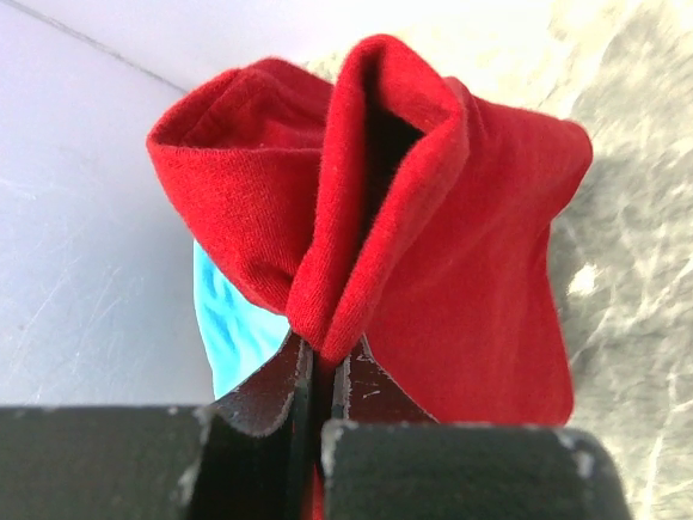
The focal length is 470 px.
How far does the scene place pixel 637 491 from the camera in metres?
0.324

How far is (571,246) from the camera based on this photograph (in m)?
0.355

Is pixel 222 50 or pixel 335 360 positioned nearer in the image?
pixel 335 360

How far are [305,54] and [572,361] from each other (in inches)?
15.46

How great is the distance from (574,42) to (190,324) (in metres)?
0.453

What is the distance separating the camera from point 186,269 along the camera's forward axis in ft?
1.726

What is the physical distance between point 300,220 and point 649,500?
1.156ft

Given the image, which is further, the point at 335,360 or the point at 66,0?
the point at 66,0

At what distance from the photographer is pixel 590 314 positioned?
34.6cm

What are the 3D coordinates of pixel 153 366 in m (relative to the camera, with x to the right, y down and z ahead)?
(-0.196, 0.108, 0.472)

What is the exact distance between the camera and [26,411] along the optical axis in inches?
1.33

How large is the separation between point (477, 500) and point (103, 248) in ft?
1.578

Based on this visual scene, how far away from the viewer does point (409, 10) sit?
42.7 cm

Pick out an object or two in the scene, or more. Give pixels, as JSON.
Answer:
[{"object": "red shirt", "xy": [451, 258]}]

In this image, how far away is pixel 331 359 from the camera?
0.105 m

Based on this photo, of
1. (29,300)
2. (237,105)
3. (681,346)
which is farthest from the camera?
(29,300)

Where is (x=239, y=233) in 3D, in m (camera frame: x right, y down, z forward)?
(-0.027, -0.007, 0.118)

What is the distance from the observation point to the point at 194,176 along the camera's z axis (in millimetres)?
115
